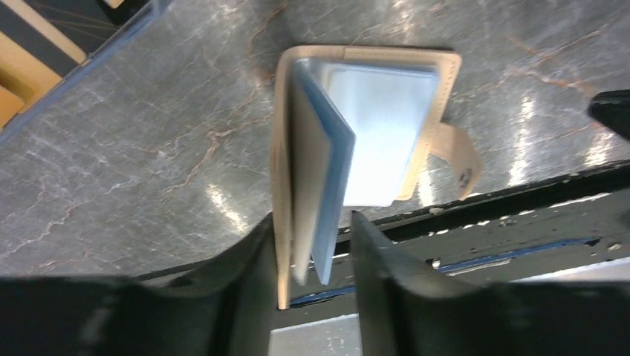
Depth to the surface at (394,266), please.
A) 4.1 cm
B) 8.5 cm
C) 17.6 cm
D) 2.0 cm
B)
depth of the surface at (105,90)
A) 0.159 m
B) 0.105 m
A)
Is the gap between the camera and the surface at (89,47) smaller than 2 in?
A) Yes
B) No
B)
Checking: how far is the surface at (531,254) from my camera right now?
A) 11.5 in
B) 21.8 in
A)
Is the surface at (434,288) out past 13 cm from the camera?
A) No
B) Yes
A)
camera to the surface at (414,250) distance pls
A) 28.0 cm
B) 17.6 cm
A)
